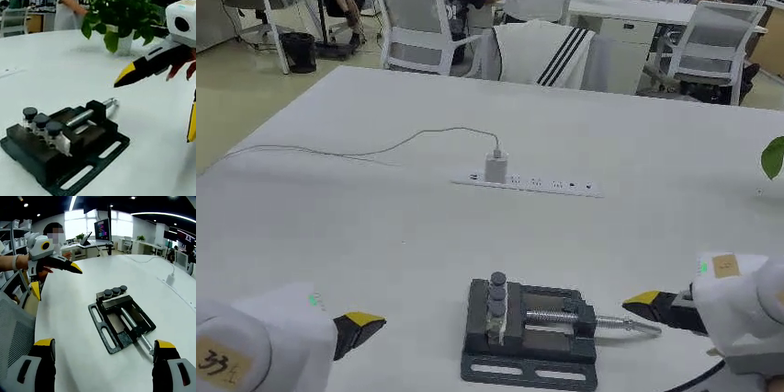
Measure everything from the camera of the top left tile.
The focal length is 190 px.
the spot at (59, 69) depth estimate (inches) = 22
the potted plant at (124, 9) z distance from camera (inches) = 28
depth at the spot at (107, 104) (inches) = 13
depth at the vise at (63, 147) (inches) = 8
